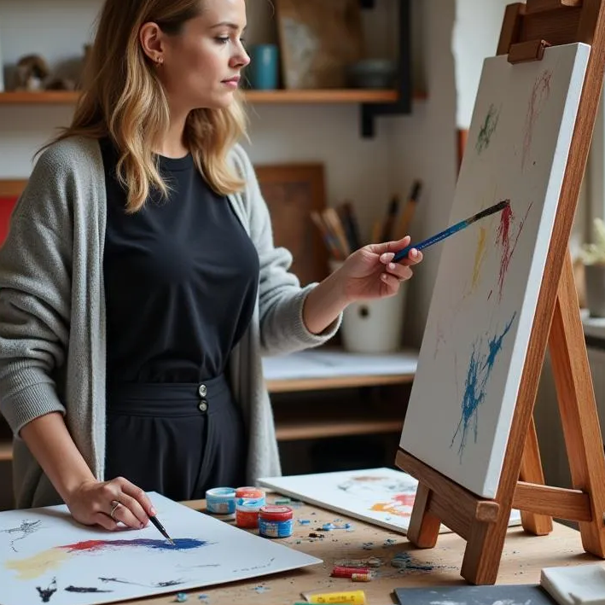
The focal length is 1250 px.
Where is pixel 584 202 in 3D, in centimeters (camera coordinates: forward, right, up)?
(351, 79, 28)

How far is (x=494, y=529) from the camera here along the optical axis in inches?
59.5

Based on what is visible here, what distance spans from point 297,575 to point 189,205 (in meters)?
0.80

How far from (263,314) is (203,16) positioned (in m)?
0.55

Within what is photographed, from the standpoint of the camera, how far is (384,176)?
390 cm

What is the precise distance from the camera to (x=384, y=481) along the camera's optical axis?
2.11 m

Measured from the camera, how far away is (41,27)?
353 cm

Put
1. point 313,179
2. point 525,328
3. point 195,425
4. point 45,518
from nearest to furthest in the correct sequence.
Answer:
point 525,328, point 45,518, point 195,425, point 313,179

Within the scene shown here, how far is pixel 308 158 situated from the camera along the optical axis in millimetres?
3833

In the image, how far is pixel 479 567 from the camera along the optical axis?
1529 millimetres

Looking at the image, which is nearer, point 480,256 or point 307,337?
point 480,256

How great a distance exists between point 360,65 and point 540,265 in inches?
85.8

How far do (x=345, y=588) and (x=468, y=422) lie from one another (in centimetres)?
26

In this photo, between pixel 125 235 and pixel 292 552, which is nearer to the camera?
pixel 292 552

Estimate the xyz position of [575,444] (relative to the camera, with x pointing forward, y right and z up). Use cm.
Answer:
(169, 37, -19)

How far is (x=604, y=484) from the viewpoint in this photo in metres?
1.68

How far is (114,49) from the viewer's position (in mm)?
2107

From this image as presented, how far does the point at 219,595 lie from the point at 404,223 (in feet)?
7.34

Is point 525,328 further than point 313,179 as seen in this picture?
No

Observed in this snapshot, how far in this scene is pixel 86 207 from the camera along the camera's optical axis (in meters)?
2.03

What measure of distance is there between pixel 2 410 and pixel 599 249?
1.79 metres

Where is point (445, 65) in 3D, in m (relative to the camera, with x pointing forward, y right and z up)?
(3.48, 0.40, 0.66)

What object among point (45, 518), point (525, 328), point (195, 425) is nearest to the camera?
point (525, 328)
